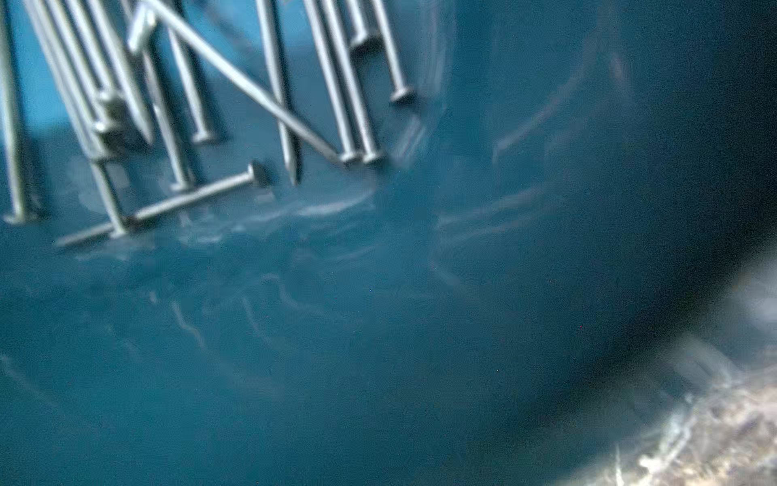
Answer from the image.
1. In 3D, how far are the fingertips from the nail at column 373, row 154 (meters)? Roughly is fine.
~0.08 m
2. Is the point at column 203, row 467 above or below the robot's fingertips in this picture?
below
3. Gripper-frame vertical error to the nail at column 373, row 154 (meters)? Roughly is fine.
up: 0.08 m
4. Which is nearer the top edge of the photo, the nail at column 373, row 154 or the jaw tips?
the nail at column 373, row 154
